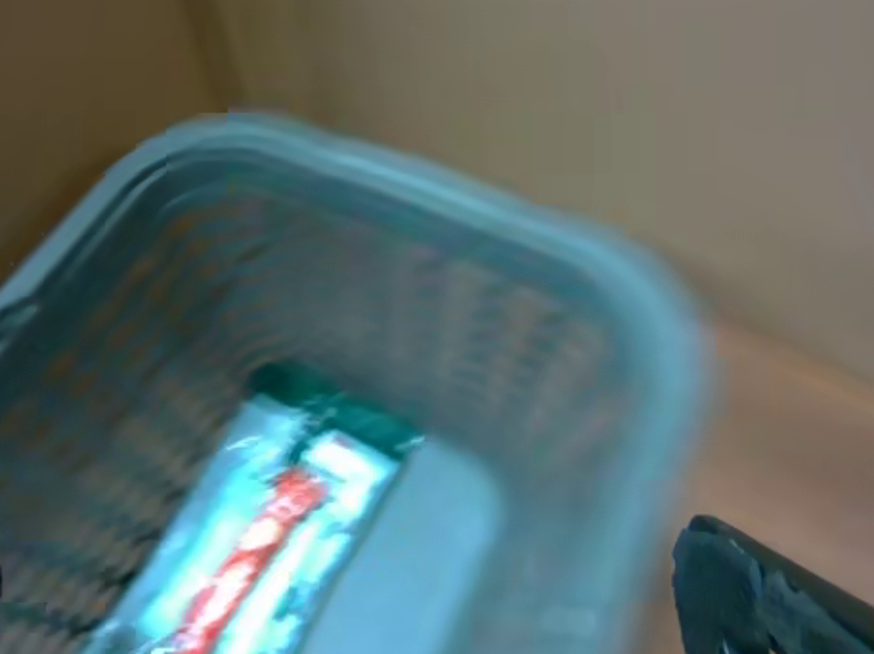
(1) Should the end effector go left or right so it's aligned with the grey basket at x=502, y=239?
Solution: Right.
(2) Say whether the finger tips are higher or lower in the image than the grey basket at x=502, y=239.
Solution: Lower.
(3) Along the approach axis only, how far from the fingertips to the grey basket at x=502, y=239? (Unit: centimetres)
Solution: 20.5 centimetres.
